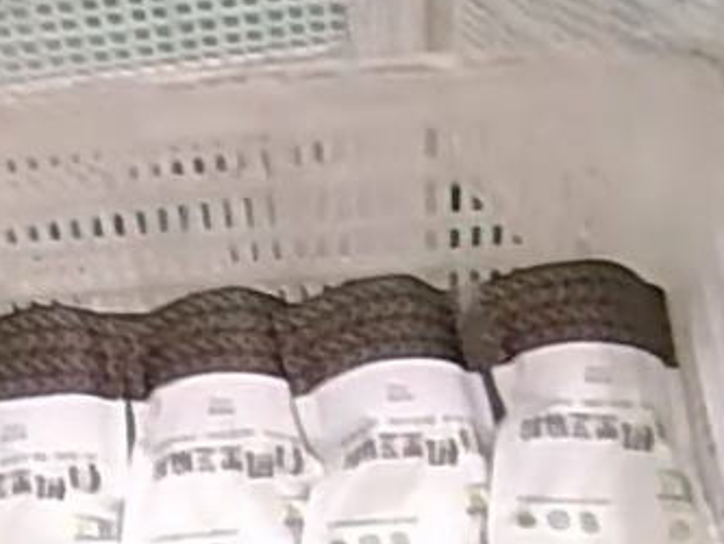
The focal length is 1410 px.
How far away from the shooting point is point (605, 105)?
84.6cm

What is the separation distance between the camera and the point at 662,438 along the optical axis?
0.851 meters

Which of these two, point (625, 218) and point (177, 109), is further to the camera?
point (625, 218)

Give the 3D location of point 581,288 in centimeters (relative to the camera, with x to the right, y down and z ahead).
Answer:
(14.1, 1.0, 91.0)

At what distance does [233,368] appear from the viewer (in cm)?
89.3

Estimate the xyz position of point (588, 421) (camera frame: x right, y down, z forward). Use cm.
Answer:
(13.5, 8.9, 84.8)

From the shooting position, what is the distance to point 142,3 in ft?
4.067

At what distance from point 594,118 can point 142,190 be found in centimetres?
28.1

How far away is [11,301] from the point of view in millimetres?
917

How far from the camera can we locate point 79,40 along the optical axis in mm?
1258

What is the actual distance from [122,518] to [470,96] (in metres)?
0.325

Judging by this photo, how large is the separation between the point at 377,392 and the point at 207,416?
104 mm

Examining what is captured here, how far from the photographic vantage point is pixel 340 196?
899 mm

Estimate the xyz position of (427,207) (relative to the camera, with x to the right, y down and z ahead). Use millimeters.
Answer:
(41, -41, 897)

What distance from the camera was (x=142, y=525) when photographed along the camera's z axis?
0.835 m

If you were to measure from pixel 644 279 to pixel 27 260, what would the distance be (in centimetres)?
40.3

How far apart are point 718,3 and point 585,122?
0.122 m

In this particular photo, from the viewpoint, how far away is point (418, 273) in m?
0.938

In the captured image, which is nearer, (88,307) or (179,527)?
(179,527)

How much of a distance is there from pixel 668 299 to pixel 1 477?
17.42 inches
